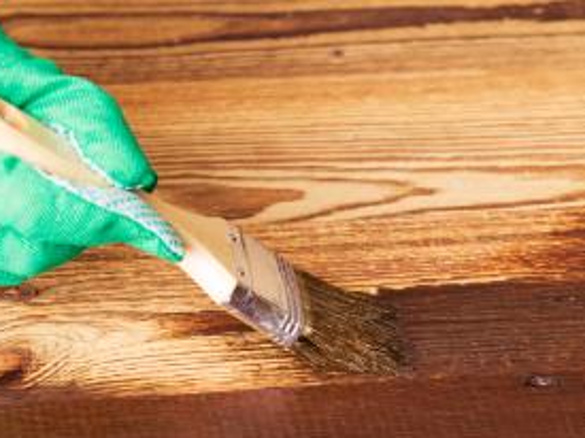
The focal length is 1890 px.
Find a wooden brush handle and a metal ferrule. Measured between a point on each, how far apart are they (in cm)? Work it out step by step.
Wooden brush handle: at (73, 169), depth ~ 62.1 cm
Metal ferrule: at (266, 290), depth ~ 67.6 cm
Gap across the image ~ 7.3 cm
Depth gap = 67.6 - 62.1 = 5.5 cm
Straight-line distance = sqrt(gap across the image**2 + depth gap**2) = sqrt(7.3**2 + 5.5**2) = 9.1 cm
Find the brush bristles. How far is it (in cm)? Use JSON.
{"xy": [347, 330], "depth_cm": 71.8}
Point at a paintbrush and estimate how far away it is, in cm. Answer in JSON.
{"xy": [203, 247], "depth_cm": 66.0}
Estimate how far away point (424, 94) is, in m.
0.789
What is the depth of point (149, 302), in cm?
72.8
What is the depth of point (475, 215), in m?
0.755
